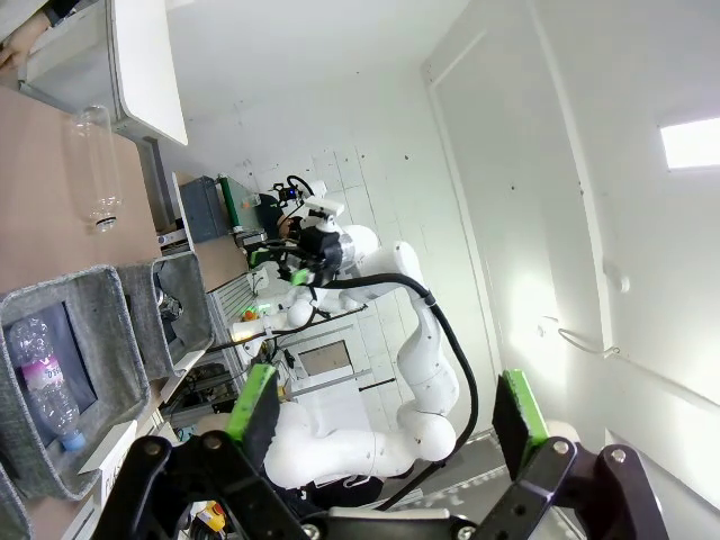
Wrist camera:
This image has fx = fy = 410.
If you measured straight from pixel (374, 137) to pixel (178, 340) with a ruler, what would you get? Roughly is fine.
2.9 metres

How far does pixel (268, 93) lie from the point of view of this shot? Roughly is fine.
3.2 metres

Estimate depth: pixel (630, 420). Roughly is fine.
1.9 metres

Is pixel (214, 37) nearer to the point the photo was taken from than pixel (205, 86)?
yes

